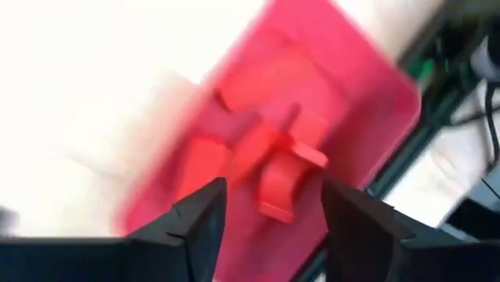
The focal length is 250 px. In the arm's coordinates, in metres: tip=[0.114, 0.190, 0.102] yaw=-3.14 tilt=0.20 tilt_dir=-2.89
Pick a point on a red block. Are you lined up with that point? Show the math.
Red block: at (275, 74)
Spot straight below the gripper: (239, 125)
Gap right in the picture ≈ 0.029 m
Gap up in the picture ≈ 0.042 m
Picture right, in the arm's axes = (cos(yaw), sin(yaw)) = (cos(-3.14), sin(-3.14)) = (-1.000, -0.002)
Picture up, in the arm's axes = (-sin(yaw), cos(yaw)) = (0.002, -1.000)
Move = gap right × picture right + gap up × picture up = 0.029 × (-1.000, -0.002) + 0.042 × (0.002, -1.000) = (-0.029, -0.042) m
Goal = tip + move = (0.114, 0.190) + (-0.029, -0.042) = (0.085, 0.148) m
Distance to move = √((-0.029)² + (-0.042)²) = 0.051 m
Lined up (within 0.02 m)? 0.051 ≥ 0.02, so no
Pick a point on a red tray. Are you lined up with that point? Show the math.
Red tray: at (380, 92)
Spot straight below the gripper: (239, 125)
Gap right in the picture ≈ 0.098 m
Gap up in the picture ≈ 0.030 m
Picture right, in the arm's axes = (cos(yaw), sin(yaw)) = (cos(-3.14), sin(-3.14)) = (-1.000, -0.002)
Picture up, in the arm's axes = (-sin(yaw), cos(yaw)) = (0.002, -1.000)
Move = gap right × picture right + gap up × picture up = 0.098 × (-1.000, -0.002) + 0.030 × (0.002, -1.000) = (-0.098, -0.030) m
Goal = tip + move = (0.114, 0.190) + (-0.098, -0.030) = (0.016, 0.160) m
Distance to move = √((-0.098)² + (-0.030)²) = 0.102 m
Lined up (within 0.02 m)? 0.102 ≥ 0.02, so no
